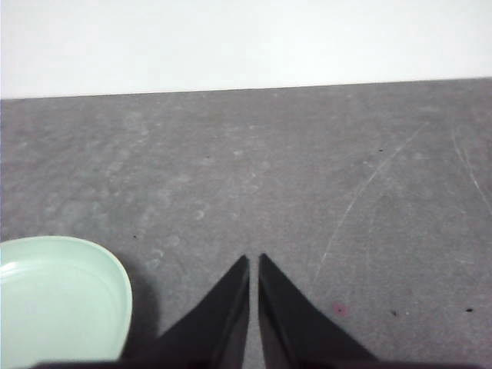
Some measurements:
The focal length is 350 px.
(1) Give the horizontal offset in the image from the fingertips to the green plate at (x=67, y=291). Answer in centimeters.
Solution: 14.5 centimeters left to line up with the green plate at (x=67, y=291).
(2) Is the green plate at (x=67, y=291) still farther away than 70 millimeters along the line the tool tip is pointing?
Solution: yes
